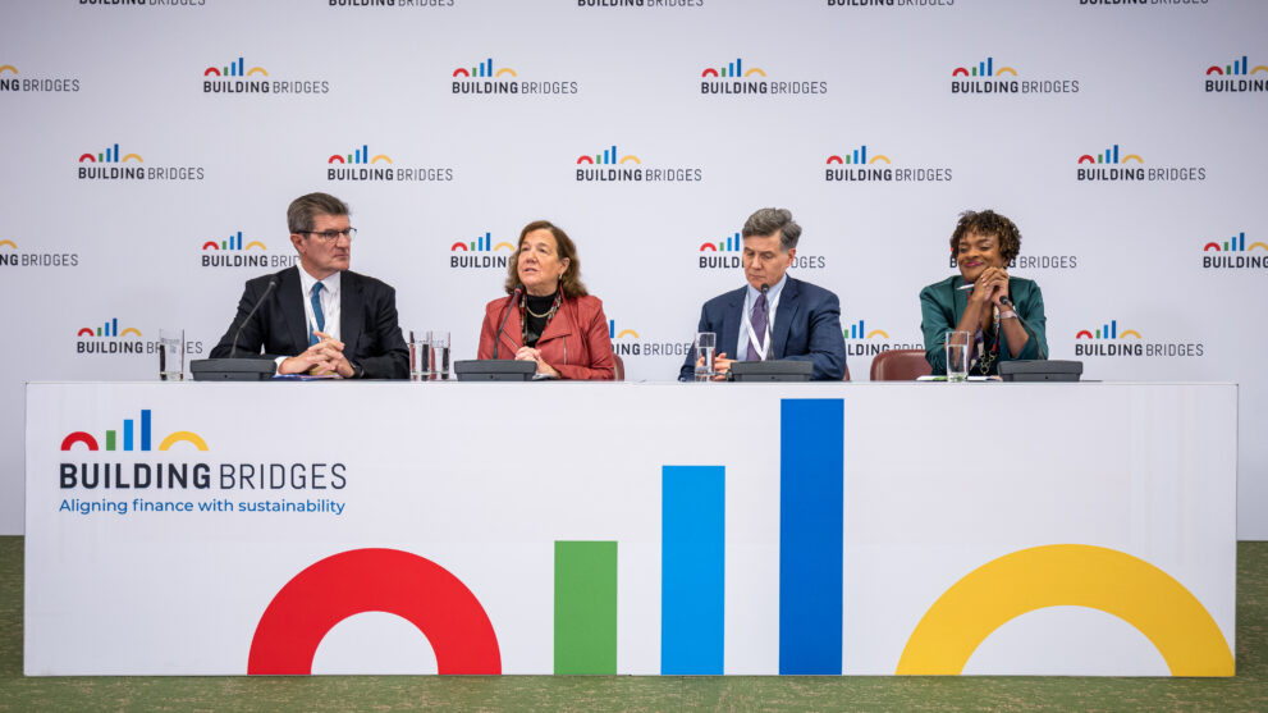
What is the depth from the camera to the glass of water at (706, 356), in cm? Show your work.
Edges: (705, 331), (705, 381)
Physical size across the view ~ 16.2 cm
Size in pixels = 381 - 331 = 50 px
Focal length ~ 870 px
Depth = focal length * physical size / size in pixels = 870 * 16.2 / 50 = 281.9 cm
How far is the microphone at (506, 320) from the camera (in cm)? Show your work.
Edges: (513, 292), (497, 358)
Physical size across the view ~ 26.9 cm
Size in pixels = sqrt((513 - 497)**2 + (358 - 292)**2) = 68 px
Depth = focal length * physical size / size in pixels = 870 * 26.9 / 68 = 344.2 cm
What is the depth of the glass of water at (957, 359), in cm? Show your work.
Edges: (959, 330), (959, 382)
Physical size across the view ~ 15.9 cm
Size in pixels = 382 - 330 = 52 px
Depth = focal length * physical size / size in pixels = 870 * 15.9 / 52 = 266.0 cm
